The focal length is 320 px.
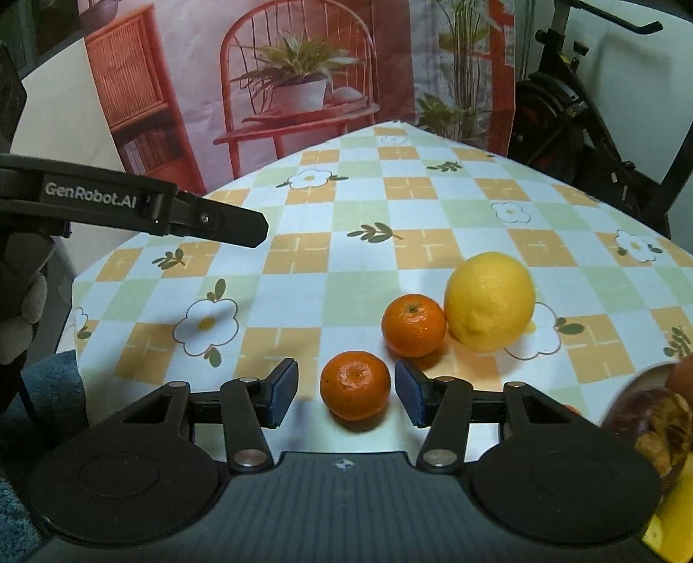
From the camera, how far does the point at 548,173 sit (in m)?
0.934

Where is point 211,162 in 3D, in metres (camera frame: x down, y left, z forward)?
(-0.332, 0.358, 0.775)

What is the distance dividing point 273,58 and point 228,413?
0.838 metres

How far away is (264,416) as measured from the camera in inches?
3.55

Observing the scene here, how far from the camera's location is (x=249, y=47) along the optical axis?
606 mm

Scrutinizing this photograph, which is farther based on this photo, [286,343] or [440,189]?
[440,189]

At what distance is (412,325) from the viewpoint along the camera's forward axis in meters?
0.172

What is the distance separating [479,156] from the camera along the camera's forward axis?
0.400m

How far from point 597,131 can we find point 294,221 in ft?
3.211

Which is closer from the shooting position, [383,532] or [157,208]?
[383,532]

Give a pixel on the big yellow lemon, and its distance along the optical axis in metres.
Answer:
[490,301], 0.153 metres

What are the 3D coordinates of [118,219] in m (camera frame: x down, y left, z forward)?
(-0.023, 0.079, 0.092)

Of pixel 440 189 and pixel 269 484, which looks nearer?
pixel 269 484

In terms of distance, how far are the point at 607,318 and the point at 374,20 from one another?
2.802 ft

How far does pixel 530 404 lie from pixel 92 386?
0.279 meters

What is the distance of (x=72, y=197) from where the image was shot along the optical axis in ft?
0.251

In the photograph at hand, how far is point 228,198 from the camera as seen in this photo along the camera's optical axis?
37.2cm

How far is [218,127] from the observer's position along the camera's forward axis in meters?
0.722
